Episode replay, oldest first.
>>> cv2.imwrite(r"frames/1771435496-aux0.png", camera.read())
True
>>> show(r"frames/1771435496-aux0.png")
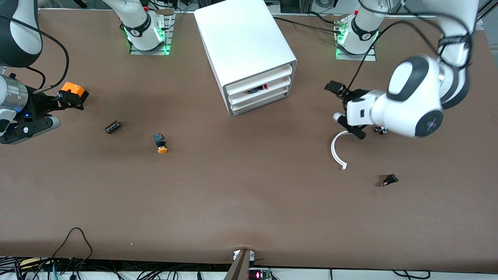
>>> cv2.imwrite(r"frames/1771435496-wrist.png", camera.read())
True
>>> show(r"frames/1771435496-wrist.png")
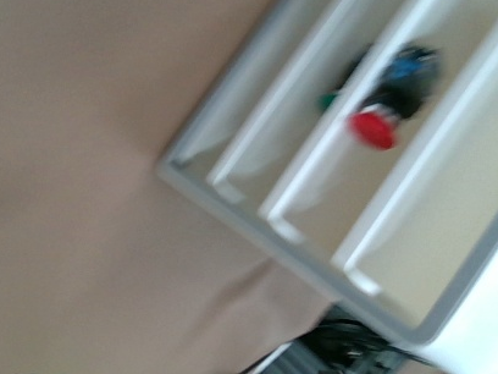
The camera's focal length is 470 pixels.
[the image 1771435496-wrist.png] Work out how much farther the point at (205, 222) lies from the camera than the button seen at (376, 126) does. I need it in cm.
Roughly 18.4 centimetres farther from the camera.
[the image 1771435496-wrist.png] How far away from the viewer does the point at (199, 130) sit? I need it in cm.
Roughly 44.9 centimetres.
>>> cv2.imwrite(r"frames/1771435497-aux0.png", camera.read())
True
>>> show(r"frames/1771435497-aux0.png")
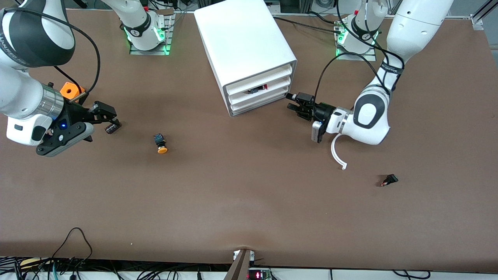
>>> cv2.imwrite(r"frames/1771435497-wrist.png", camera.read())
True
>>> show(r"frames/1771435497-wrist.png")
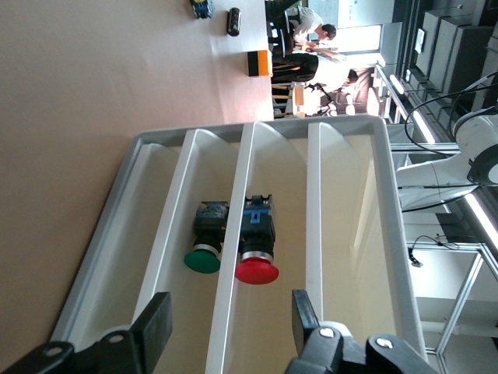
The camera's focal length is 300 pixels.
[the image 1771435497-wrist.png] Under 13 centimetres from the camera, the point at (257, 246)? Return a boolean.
False
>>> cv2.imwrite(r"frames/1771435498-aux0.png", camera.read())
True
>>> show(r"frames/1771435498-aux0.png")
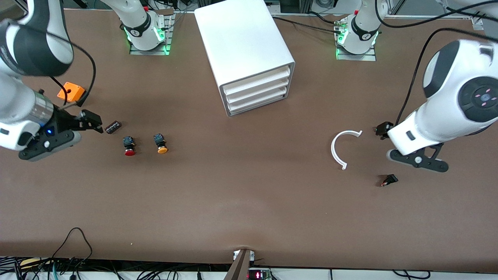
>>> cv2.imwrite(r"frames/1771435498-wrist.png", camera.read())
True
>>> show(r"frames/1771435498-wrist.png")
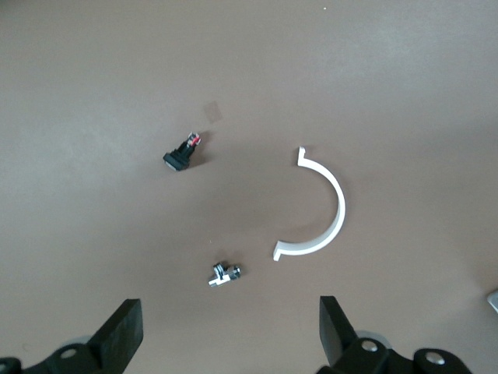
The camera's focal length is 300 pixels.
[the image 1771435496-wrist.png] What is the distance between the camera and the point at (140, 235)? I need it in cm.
The point at (140, 235) sits about 48.4 centimetres away.
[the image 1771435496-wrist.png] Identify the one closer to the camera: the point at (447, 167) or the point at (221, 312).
It looks like the point at (447, 167) is nearer.
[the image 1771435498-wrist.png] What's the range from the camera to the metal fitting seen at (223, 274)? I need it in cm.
Estimated at 53.6 centimetres.
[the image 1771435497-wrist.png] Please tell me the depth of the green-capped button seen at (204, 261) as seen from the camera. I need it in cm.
31.5 centimetres from the camera.
